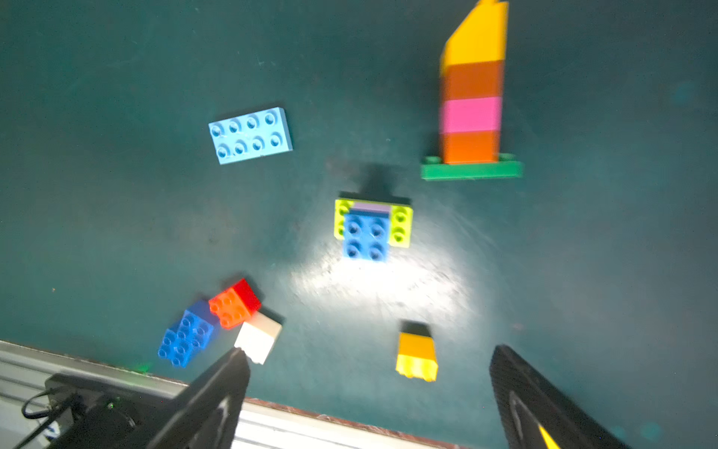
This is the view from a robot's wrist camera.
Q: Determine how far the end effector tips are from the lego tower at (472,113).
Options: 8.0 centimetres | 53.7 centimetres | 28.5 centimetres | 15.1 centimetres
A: 15.1 centimetres
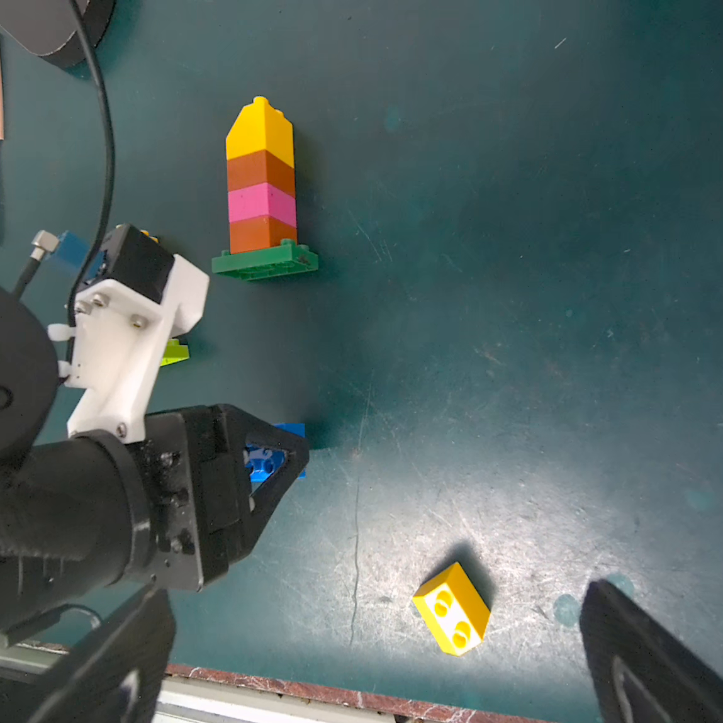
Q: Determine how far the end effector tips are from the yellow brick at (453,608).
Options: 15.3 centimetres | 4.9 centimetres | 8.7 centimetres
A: 15.3 centimetres
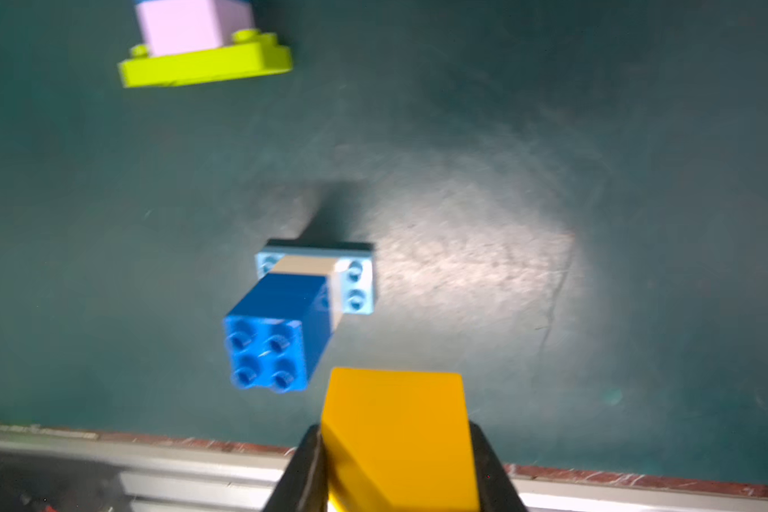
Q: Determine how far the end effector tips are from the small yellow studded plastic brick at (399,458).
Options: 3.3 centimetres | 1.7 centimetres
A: 1.7 centimetres
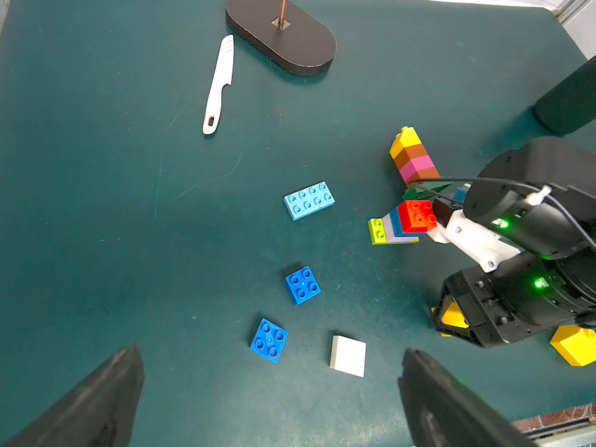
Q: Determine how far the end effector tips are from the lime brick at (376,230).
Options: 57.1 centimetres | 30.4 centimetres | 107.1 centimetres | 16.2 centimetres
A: 30.4 centimetres
